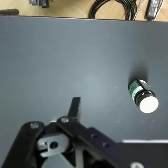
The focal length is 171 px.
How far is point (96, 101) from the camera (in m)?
0.61
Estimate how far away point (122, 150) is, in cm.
8.1
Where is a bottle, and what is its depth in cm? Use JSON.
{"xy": [140, 92], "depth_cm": 50.9}
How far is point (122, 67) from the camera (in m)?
0.56
